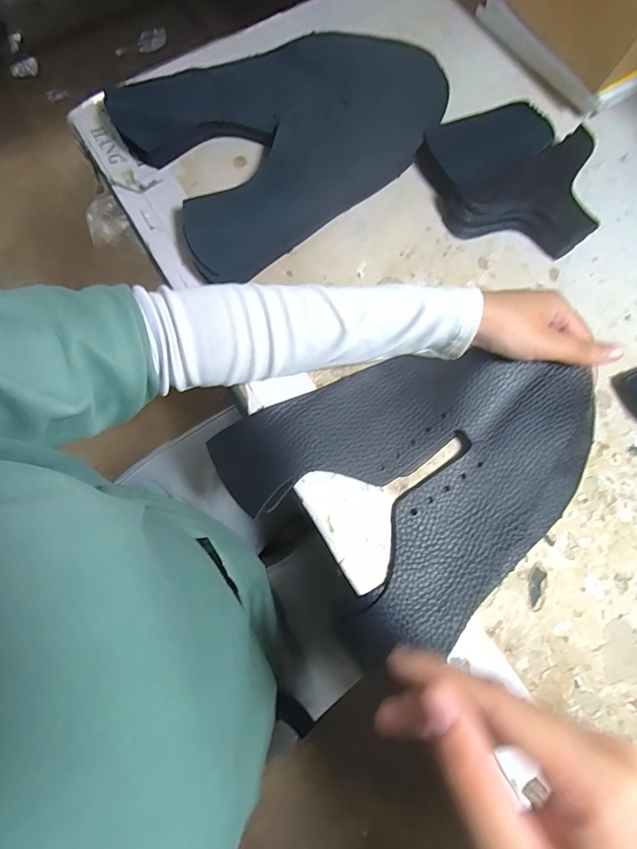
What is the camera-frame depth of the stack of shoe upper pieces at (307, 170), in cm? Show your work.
Opposite edges: (177, 224), (443, 71)
Physical span parallel to the image plane ≈ 28.7 cm
Span in pixels = √((443 - 177)² + (224 - 71)²) = 307 px
Focal length ≈ 420 px
Distance from the camera = focal length × physical span / span in pixels = 420 × 28.7 / 307 = 39.3 cm
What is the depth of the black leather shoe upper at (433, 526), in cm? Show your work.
Opposite edges: (206, 445), (592, 445)
Physical span parallel to the image plane ≈ 29.5 cm
Span in pixels = 592 - 206 = 386 px
Distance from the camera = focal length × physical span / span in pixels = 420 × 29.5 / 386 = 32.1 cm
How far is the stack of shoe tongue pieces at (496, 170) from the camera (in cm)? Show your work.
Opposite edges: (417, 152), (593, 151)
Physical span parallel to the image plane ≈ 16.1 cm
Span in pixels = √((593 - 417)² + (152 - 151)²) = 176 px
Distance from the camera = focal length × physical span / span in pixels = 420 × 16.1 / 176 = 38.4 cm
